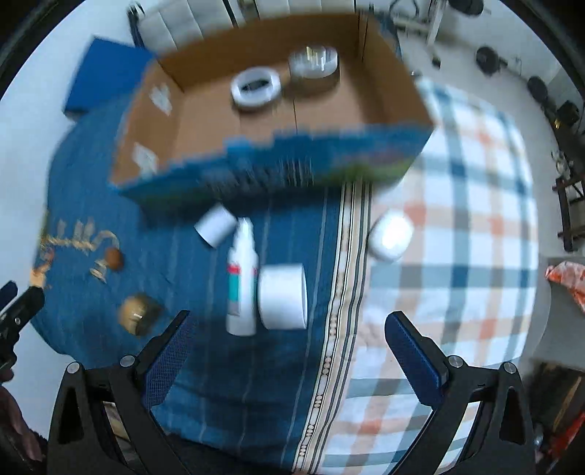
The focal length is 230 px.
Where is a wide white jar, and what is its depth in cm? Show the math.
Pixel: (282, 296)
Endpoints: (281, 264), (283, 330)
Span in the image = √((283 − 281)² + (330 − 264)²) = 66 px
True span ≈ 6.2 cm
Depth = focal length × true span / span in the image = 230 × 6.2 / 66 = 21.6 cm
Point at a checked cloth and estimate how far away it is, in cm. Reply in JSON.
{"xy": [468, 205], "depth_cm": 21.1}
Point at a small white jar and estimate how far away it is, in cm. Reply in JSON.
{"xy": [215, 228], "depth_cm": 23.9}
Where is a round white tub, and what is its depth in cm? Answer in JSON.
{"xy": [390, 236], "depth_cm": 22.0}
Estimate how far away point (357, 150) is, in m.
0.162
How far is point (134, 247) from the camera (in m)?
0.273
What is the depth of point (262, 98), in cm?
23.6
